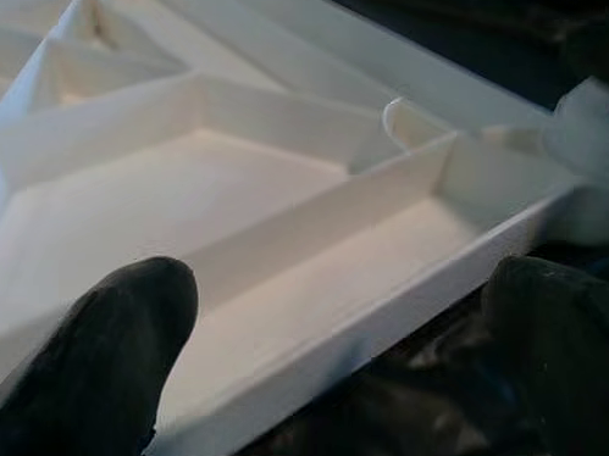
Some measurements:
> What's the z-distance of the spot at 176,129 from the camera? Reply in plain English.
In this image, the depth of the spot at 176,129 is roughly 23.1cm.
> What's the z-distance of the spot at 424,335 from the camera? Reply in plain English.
In this image, the depth of the spot at 424,335 is roughly 17.5cm.
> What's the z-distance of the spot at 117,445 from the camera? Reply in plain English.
In this image, the depth of the spot at 117,445 is roughly 6.8cm.
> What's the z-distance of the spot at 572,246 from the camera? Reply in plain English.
In this image, the depth of the spot at 572,246 is roughly 20.7cm.
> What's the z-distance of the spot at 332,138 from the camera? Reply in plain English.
In this image, the depth of the spot at 332,138 is roughly 22.0cm.
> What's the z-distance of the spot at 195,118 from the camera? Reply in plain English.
In this image, the depth of the spot at 195,118 is roughly 23.4cm.
